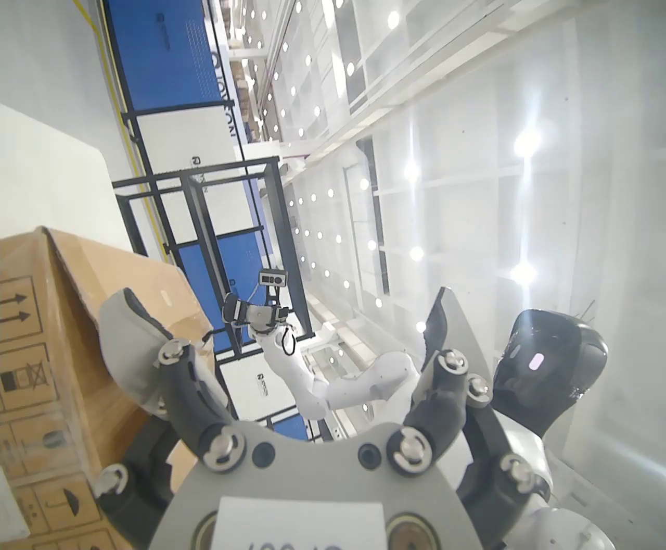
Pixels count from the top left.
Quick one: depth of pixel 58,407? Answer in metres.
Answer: 0.123 metres.
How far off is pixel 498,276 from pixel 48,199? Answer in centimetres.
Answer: 560.9 centimetres or so.
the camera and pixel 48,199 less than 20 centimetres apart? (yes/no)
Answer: no
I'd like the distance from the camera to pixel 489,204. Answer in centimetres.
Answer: Depth: 438.0 centimetres.
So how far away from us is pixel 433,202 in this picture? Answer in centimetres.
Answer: Estimated at 524.8 centimetres.
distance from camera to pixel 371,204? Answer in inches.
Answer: Depth: 266.7 inches.
